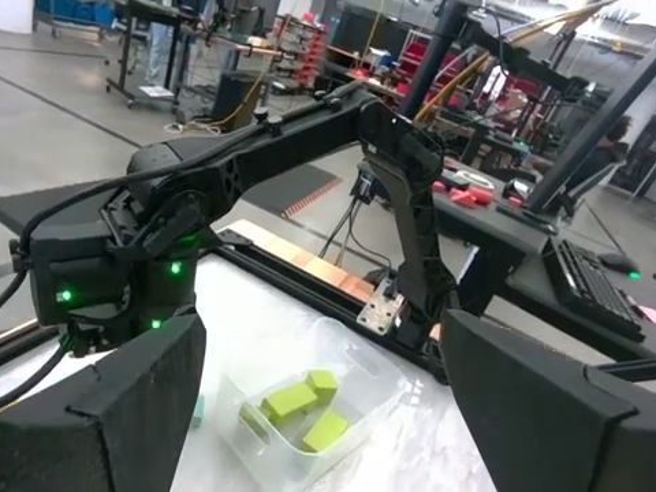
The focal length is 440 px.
**Question:** Which way to the yellow-green block at x=331, y=421 from the tool tip, left or right?
[A] right
[B] left
**Answer:** A

**Question:** What forward distance along the approach axis separates the fingertips from the yellow-green block at x=331, y=421?
[A] 0.943 m
[B] 0.292 m
[C] 0.638 m
[D] 0.432 m
**Answer:** B

**Question:** Gripper vs the yellow-green block at x=331, y=421 in the camera picture: move up or move down to point straight at it?
[A] up
[B] down
**Answer:** B

